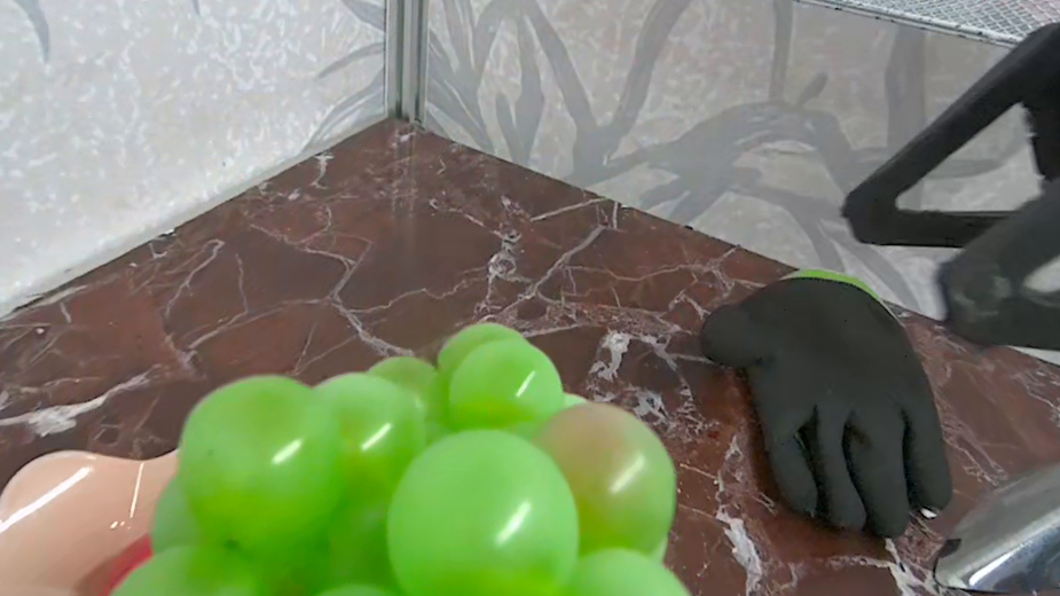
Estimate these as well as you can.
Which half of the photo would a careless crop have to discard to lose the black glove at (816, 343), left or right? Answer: right
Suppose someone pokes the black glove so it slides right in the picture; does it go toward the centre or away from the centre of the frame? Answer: away from the centre
